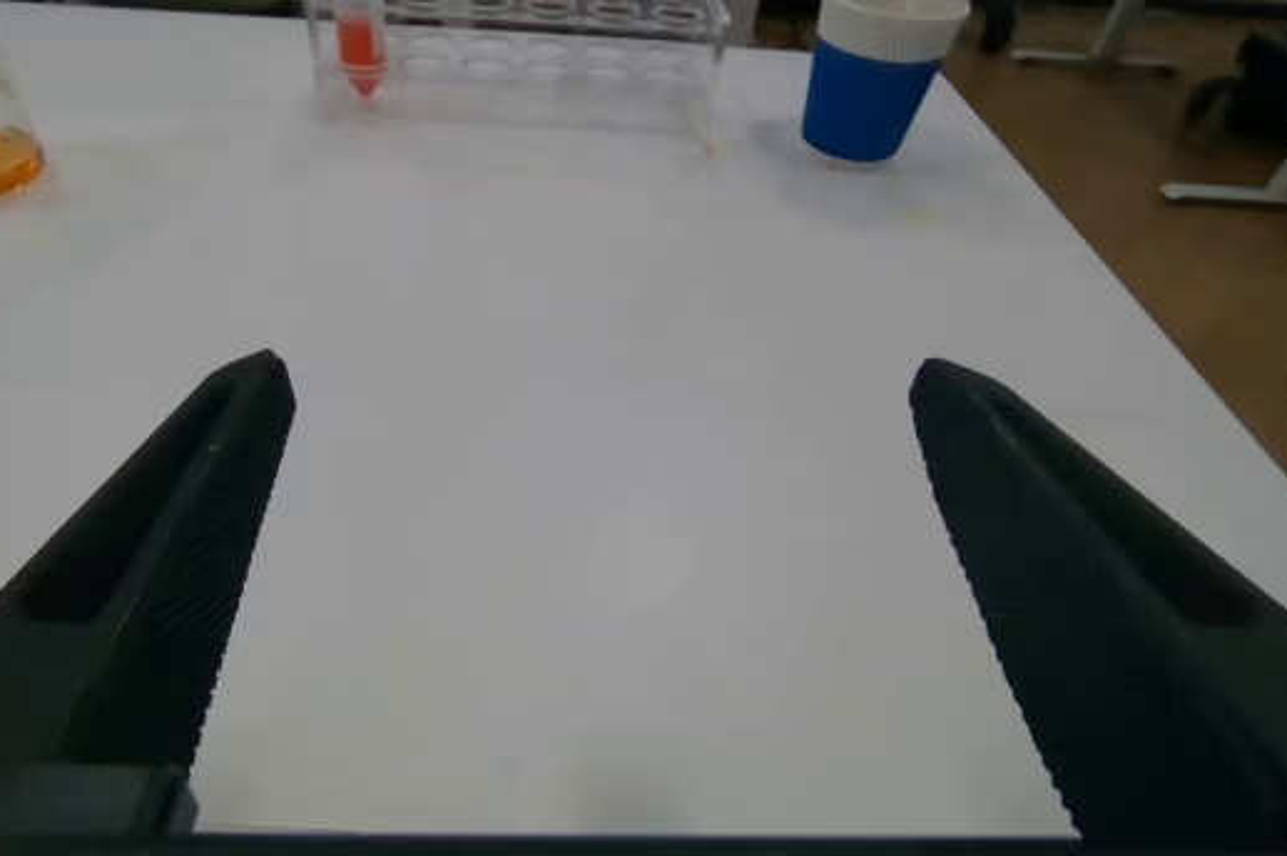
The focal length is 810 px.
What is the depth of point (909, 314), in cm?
38.4
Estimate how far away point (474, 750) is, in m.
0.229
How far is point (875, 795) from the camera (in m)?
0.226
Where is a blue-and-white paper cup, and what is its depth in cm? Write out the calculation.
Location: (892, 18)
Edges: (814, 59), (933, 76)
Apparent size = √((933 − 814)² + (76 − 59)²) = 120 px
Actual size ≈ 6.4 cm
Depth = focal length × actual size ÷ apparent size = 810 × 6.4 ÷ 120 = 43.2 cm
